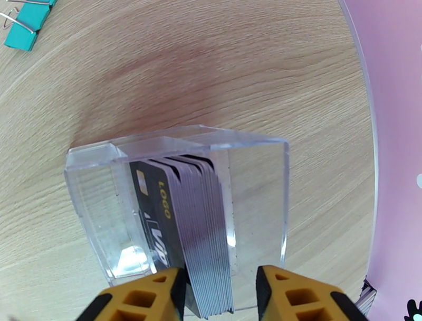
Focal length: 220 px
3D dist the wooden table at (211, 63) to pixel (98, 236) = 14.3 cm.
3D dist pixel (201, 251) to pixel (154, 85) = 10.0 cm.
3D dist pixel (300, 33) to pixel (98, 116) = 16.0 cm.
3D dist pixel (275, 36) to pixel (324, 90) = 6.1 cm.
